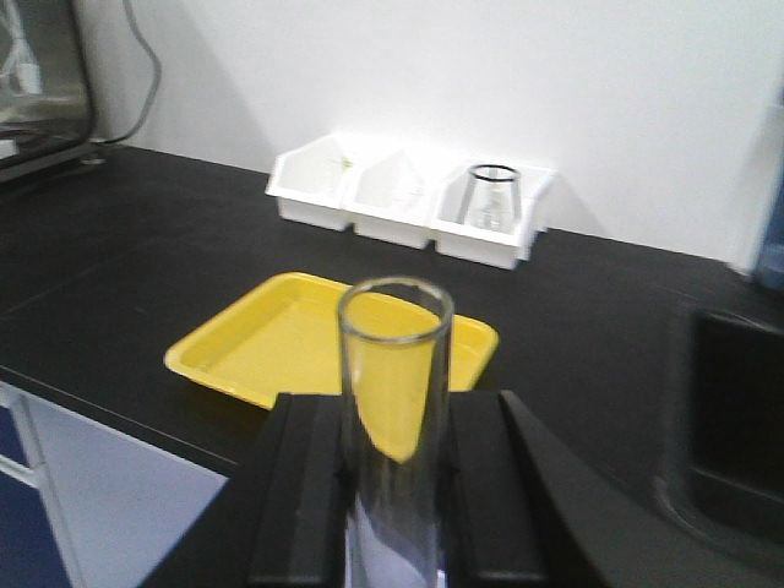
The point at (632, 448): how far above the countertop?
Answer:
0.000 meters
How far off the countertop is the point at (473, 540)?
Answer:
0.372 meters
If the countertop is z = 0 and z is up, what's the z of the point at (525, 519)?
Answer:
0.373 meters
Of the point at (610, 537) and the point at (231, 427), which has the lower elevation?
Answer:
the point at (231, 427)
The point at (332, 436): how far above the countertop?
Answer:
0.369 meters
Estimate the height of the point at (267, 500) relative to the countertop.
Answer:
0.373 meters
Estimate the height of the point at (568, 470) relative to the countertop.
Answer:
0.376 meters
